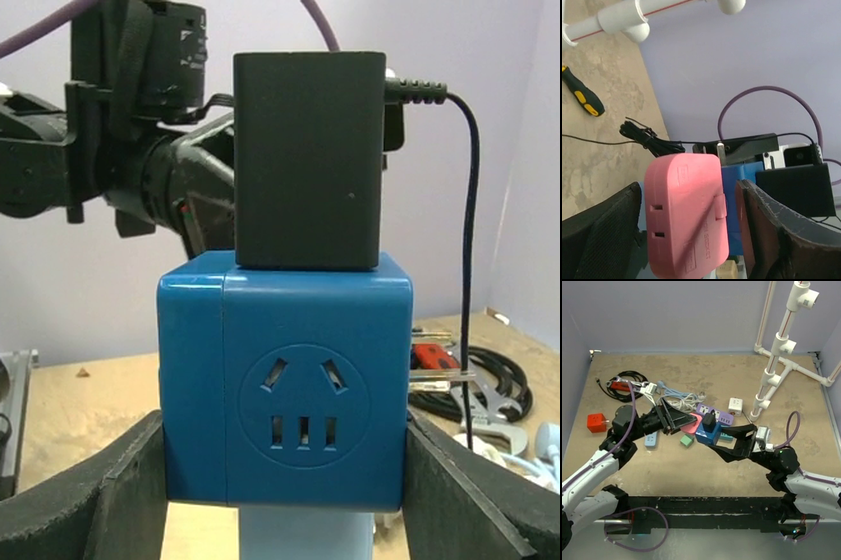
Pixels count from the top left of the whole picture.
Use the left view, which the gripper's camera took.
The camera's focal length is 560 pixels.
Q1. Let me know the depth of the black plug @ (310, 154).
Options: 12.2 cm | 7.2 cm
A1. 12.2 cm

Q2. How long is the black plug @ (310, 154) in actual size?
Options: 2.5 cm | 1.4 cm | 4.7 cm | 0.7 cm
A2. 4.7 cm

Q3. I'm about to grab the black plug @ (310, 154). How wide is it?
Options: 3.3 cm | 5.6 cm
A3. 3.3 cm

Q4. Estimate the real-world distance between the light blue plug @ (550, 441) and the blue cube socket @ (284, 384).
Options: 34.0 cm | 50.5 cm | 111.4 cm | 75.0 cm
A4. 50.5 cm

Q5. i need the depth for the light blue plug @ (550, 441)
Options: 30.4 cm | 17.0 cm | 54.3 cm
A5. 54.3 cm

